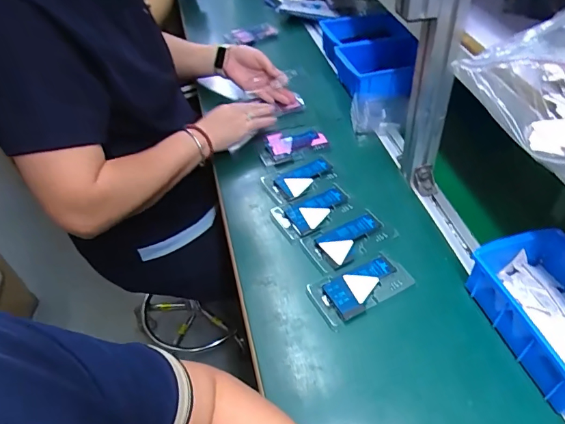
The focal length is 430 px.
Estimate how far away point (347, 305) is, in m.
0.552
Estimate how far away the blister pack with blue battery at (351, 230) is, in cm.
61.1
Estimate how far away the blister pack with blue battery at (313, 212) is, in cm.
65.0
